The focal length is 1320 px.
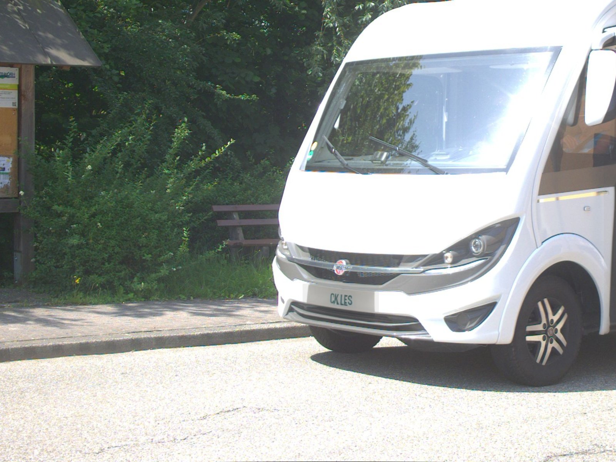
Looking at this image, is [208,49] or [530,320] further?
[208,49]

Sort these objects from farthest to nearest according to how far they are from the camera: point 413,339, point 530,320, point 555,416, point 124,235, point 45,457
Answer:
1. point 124,235
2. point 413,339
3. point 530,320
4. point 555,416
5. point 45,457

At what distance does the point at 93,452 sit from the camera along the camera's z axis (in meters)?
6.37

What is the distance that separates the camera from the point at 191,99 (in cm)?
1513

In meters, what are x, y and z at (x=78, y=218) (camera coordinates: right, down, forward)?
(-2.00, -0.11, 11.54)

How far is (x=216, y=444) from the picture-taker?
6634mm

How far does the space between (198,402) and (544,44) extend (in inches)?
138

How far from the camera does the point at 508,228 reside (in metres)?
8.46

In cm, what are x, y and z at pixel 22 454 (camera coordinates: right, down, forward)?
(-136, 106, 632)

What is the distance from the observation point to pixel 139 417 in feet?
23.7

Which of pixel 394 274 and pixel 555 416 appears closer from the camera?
pixel 555 416

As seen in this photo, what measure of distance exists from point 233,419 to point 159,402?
0.61 meters

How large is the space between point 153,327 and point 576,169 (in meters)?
3.61

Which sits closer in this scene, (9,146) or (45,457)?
(45,457)

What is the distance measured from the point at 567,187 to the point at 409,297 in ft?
4.36

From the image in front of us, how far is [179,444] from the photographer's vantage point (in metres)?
6.58

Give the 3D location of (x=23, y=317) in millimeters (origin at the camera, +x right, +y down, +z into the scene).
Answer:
(-2244, 672, 10430)

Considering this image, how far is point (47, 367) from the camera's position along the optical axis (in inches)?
352

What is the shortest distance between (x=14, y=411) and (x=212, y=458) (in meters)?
1.53

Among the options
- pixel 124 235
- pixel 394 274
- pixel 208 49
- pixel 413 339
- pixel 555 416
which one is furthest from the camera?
pixel 208 49

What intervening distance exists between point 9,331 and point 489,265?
3587 mm

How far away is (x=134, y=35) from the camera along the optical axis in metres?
15.2

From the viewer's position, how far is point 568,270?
27.5ft
